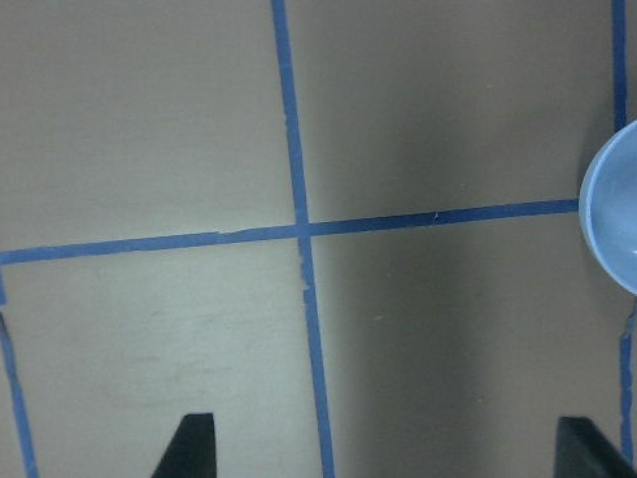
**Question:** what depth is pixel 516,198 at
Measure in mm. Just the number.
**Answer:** 453

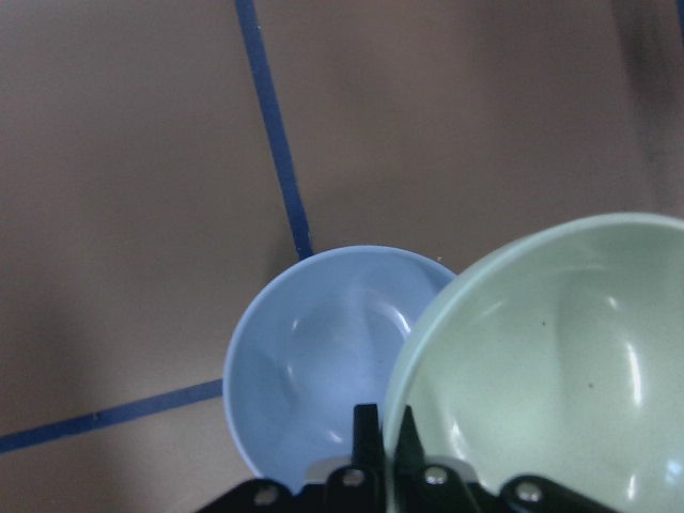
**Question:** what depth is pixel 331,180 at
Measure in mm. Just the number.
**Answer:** 282

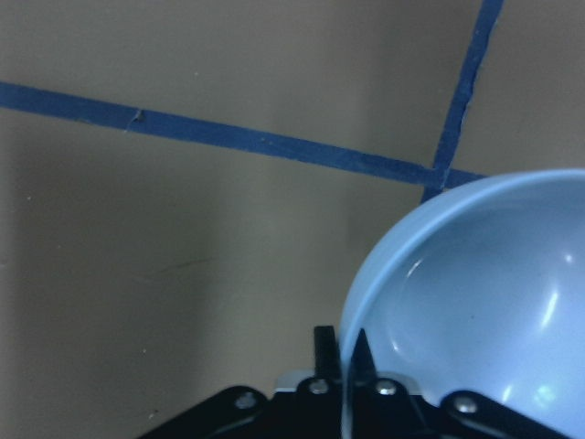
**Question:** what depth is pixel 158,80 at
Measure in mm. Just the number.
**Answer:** 179

